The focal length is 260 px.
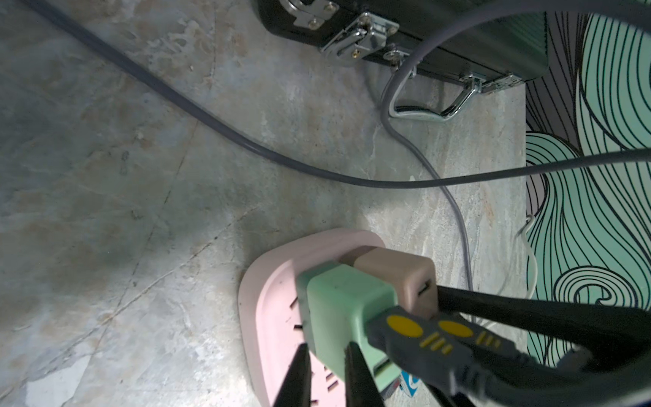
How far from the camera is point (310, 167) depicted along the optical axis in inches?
6.51

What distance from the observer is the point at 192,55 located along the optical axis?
0.420 ft

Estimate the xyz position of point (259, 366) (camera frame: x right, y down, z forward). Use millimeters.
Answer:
(-33, 76, 126)

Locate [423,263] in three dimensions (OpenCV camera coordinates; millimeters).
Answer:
(47, 27, 121)

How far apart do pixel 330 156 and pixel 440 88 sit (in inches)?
5.83

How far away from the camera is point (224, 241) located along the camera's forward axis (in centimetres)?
13.8

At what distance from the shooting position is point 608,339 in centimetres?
9.0

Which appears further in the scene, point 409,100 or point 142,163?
point 409,100

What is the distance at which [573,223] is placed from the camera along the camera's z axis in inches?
16.90

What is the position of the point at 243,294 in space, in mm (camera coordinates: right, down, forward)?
(-44, 45, 136)

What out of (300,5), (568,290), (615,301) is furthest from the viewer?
(568,290)

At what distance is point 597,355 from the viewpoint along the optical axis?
9.2 centimetres

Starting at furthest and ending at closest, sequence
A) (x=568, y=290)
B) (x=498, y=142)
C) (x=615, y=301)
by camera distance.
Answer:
(x=568, y=290) > (x=615, y=301) > (x=498, y=142)

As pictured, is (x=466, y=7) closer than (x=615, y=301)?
Yes

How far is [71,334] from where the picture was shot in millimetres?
104

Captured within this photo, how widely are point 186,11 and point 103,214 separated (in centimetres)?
9.7

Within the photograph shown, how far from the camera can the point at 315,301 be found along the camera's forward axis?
11.8 cm

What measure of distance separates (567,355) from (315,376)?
0.112 m

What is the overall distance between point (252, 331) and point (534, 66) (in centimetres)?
31.8

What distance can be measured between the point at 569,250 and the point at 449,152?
1.173ft

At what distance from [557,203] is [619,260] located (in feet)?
0.364

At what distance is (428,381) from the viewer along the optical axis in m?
0.085

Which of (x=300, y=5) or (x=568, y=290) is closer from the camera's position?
(x=300, y=5)
